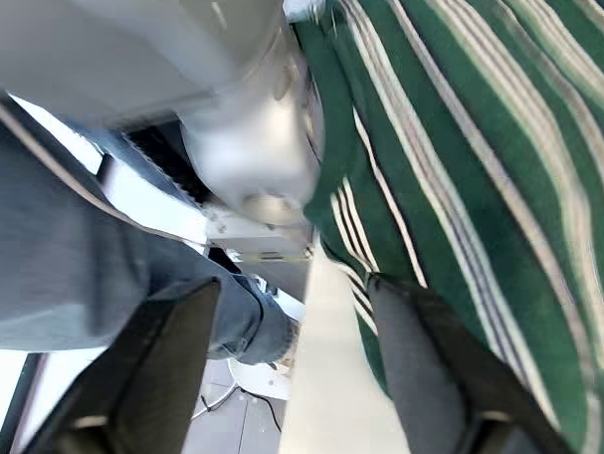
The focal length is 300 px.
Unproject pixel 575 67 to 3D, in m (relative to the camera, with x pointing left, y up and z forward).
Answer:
(-0.136, 0.079, 0.151)

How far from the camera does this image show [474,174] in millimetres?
147

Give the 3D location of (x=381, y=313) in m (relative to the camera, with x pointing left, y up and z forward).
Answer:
(-0.024, -0.026, 0.089)

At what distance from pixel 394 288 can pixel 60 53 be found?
0.445ft

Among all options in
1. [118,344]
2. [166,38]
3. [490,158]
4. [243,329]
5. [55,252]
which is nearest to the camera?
[118,344]

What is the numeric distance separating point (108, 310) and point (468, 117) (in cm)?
28.5

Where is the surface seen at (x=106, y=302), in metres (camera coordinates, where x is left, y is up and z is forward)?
(0.157, -0.061, 0.242)

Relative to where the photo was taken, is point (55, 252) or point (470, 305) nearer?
point (470, 305)

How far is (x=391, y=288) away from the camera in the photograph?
0.272 feet

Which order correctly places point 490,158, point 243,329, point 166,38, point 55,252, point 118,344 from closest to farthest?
point 118,344 < point 166,38 < point 490,158 < point 55,252 < point 243,329

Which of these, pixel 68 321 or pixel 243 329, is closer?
pixel 68 321

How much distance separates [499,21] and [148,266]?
32.9 cm

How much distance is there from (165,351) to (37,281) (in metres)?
0.194

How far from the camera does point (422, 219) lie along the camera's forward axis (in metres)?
0.149

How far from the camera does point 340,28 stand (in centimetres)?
20.7

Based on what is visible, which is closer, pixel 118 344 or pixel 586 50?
pixel 118 344

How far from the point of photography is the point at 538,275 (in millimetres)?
123

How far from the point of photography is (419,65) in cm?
17.9

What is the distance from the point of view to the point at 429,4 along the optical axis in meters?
0.189

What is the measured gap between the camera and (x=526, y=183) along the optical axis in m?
0.137

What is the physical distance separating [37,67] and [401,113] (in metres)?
0.163

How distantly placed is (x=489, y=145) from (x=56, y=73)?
186mm

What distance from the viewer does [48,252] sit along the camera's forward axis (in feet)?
0.660
